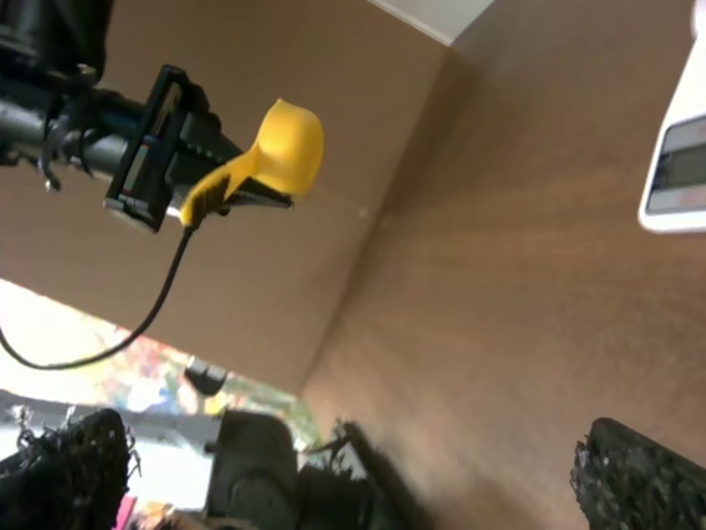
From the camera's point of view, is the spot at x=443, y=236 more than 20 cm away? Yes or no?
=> Yes
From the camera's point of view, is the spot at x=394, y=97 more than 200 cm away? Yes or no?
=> No
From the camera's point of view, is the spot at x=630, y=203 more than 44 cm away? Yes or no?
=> No
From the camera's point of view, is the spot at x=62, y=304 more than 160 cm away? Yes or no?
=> No
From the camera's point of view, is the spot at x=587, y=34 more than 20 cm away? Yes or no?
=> Yes
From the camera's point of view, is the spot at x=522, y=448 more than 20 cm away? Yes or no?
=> Yes
